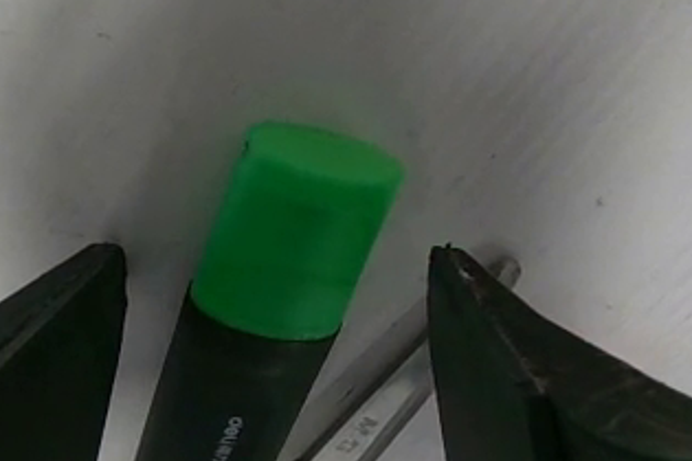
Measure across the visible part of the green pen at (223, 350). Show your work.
Physical span: about 2.5 cm
Edge pixels: (176, 331), (310, 385)
Span in pixels = sqrt((310 - 176)^2 + (385 - 331)^2) = 144 px
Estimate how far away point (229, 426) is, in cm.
15.1
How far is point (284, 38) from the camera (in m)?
0.135
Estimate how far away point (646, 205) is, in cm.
15.9
